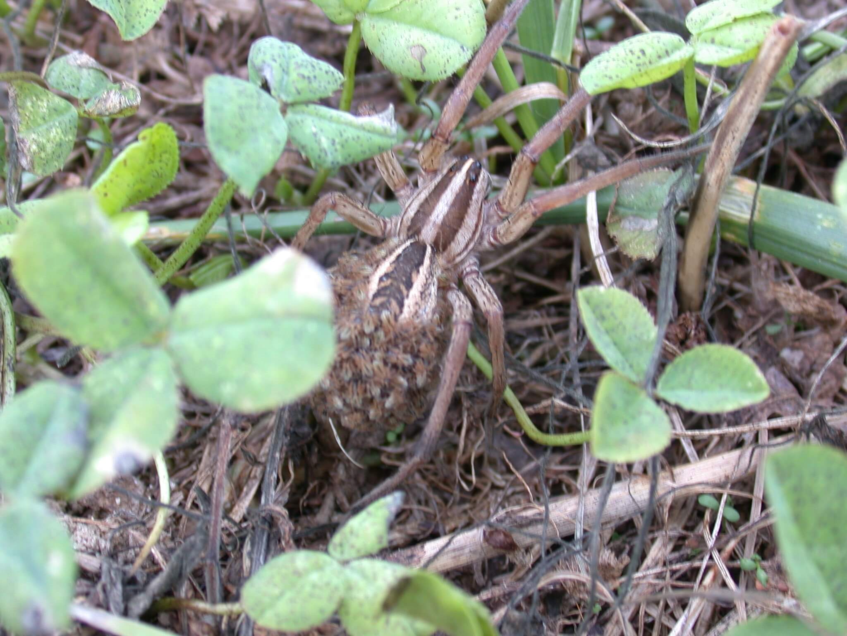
Please report the distance between the lens and the tiny green seedling at [675, 385]. Use inches.
3.0
the small oval leaflet at [636, 63] or pixel [262, 17] nearer to camera
small oval leaflet at [636, 63]
distance camera the green stem at [342, 103]
Use inches.
4.0
Distance between the green stem at [342, 103] and pixel [462, 42] please
Use inches.
0.6
Quick one: depth of pixel [168, 317] (inches)?
2.8
Depth reading at pixel [462, 42] (inches)?
3.7
